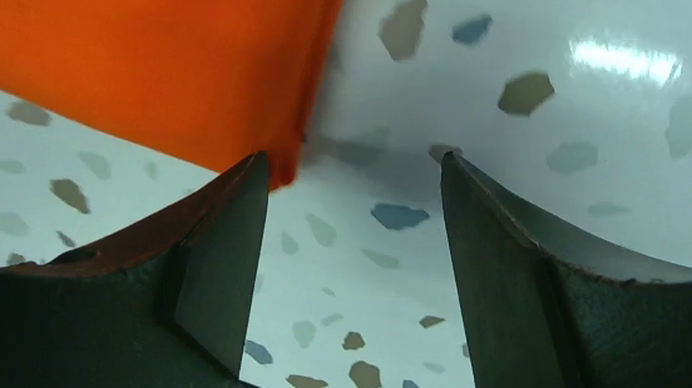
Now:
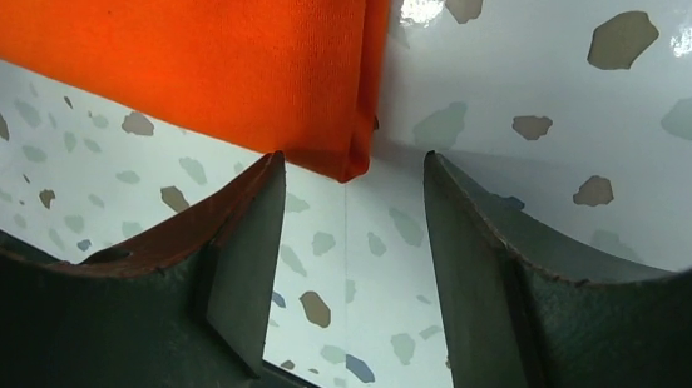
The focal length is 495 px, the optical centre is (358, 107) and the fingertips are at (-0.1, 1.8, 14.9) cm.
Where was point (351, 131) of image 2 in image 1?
[285, 142]
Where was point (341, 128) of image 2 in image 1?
[279, 138]
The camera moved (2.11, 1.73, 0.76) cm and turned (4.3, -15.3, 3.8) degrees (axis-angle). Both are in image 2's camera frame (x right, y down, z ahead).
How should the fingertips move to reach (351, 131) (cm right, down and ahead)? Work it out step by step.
Same point in image 1: (285, 142)
Lens distortion: small
Without the rotation = (285, 142) rotated by (-4.3, 15.3, -3.8) degrees = (422, 180)
Disparity in x = 422 − 351 = 71 px
Pixels from centre = 422 − 358 = 64 px
Depth = (focal length × move right − pixels from centre × move ahead) ÷ disparity = (495 × 2.11 − 64 × 0.76) ÷ 71 = (1044.45 − 48.64) ÷ 71 = 995.81 ÷ 71 = 14.0 cm
Right of the camera = (x − centre x) × depth ÷ focal length = (351 − 358) × 14.0 ÷ 495 = -0.2 cm
Down from the camera = (y − centre y) × depth ÷ focal length = (131 − 107) × 14.0 ÷ 495 = 0.7 cm
From the fingertips = (right, down, depth) − fingertips = (-0.2, 0.7, 14.0) − (-0.1, 1.8, 14.9) = (-0.1, -1.1, -0.9) cm
Would the fingertips close on that exact spot? maybe
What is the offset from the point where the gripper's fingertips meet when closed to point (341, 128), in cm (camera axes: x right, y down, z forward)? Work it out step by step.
Same point in image 1: (279, 138)
Lens distortion: small
Without the rotation = (279, 138) rotated by (-4.3, 15.3, -3.8) degrees = (415, 176)
Disparity in x = 415 − 341 = 74 px
Pixels from centre = 415 − 358 = 57 px
Depth = (focal length × move right − pixels from centre × move ahead) ÷ disparity = (495 × 2.11 − 57 × 0.76) ÷ 74 = (1044.45 − 43.32) ÷ 74 = 1001.13 ÷ 74 = 13.5 cm
Right of the camera = (x − centre x) × depth ÷ focal length = (341 − 358) × 13.5 ÷ 495 = -0.5 cm
Down from the camera = (y − centre y) × depth ÷ focal length = (128 − 107) × 13.5 ÷ 495 = 0.6 cm
From the fingertips = (right, down, depth) − fingertips = (-0.5, 0.6, 13.5) − (-0.1, 1.8, 14.9) = (-0.4, -1.2, -1.4) cm
Would the fingertips close on that exact spot? no
